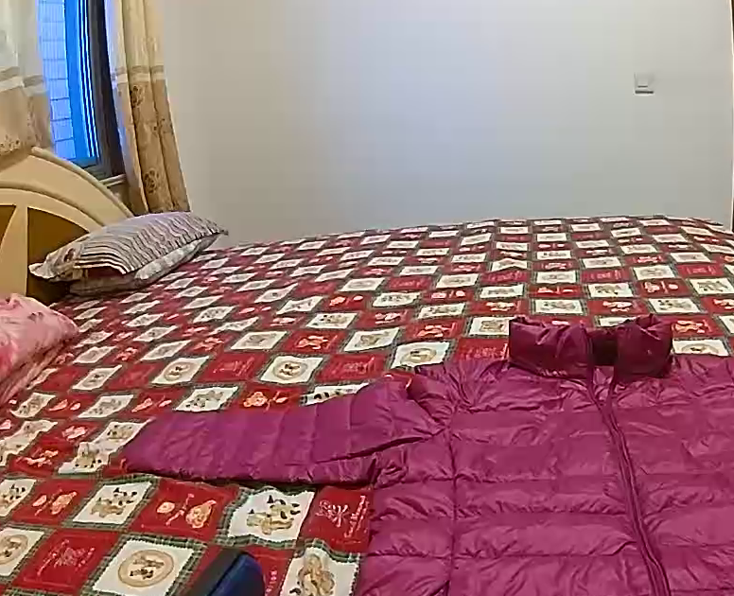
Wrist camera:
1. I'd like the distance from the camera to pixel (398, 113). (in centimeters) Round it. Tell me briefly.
From the viewpoint of this photo, pixel (398, 113) is 228 cm away.
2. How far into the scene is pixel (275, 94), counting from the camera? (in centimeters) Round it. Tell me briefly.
Along the camera's viewing axis, pixel (275, 94) is 236 cm out.
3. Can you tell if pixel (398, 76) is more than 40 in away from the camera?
Yes
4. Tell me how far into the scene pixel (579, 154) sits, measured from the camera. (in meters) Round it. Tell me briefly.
The estimated depth of pixel (579, 154) from the camera is 2.18 m.
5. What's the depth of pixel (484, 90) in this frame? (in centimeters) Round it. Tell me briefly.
Looking through the camera, pixel (484, 90) is about 219 cm away.
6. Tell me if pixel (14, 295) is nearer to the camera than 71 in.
Yes
